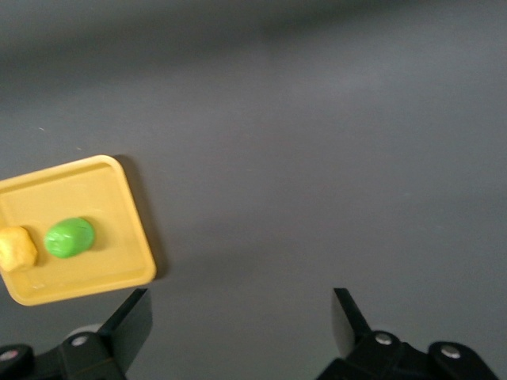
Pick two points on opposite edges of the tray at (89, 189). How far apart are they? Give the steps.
Actual span ≈ 26.5 cm
Opposite edges: (51, 168), (84, 294)
Apparent span = √((84 - 51)² + (294 - 168)²) = 130 px
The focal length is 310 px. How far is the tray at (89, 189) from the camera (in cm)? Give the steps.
Distance = focal length · actual span / apparent span = 310 · 26.5 / 130 = 63.2 cm
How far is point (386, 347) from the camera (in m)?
0.099
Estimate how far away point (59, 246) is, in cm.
54.6
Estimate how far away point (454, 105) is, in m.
0.517
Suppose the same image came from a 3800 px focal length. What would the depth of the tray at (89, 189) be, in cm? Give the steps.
Distance = focal length · actual span / apparent span = 3800 · 26.5 / 130 = 774.6 cm
